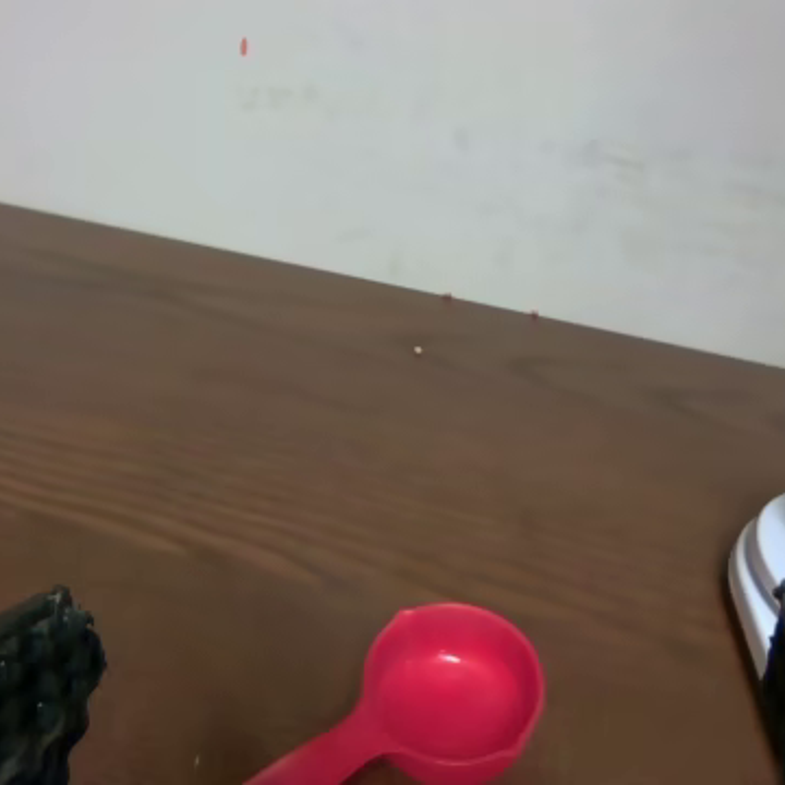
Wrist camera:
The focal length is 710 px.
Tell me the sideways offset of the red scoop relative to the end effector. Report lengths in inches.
0.1 inches right
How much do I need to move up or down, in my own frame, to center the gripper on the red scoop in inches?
5.9 inches down
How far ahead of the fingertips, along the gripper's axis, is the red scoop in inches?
approximately 4.4 inches
